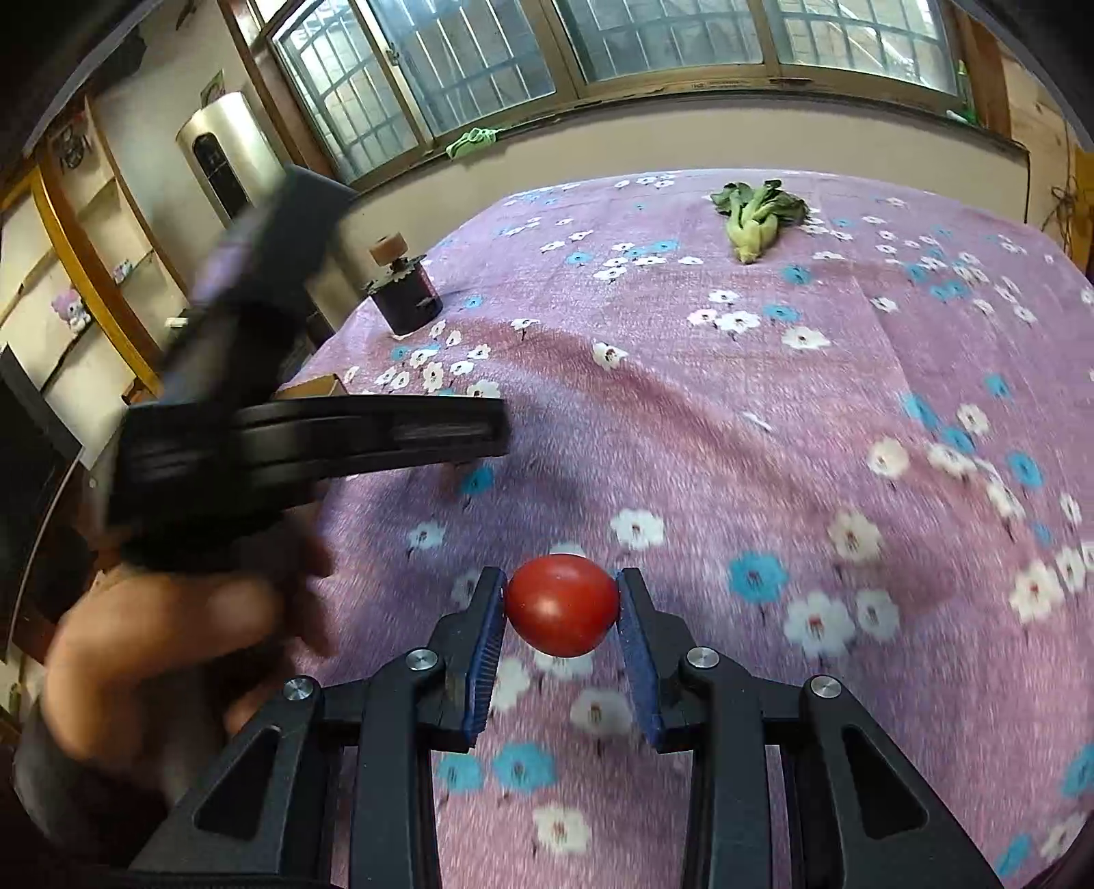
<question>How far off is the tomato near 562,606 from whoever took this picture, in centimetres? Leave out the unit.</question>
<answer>10.4</answer>
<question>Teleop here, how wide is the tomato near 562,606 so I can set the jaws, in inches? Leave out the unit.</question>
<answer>1.2</answer>
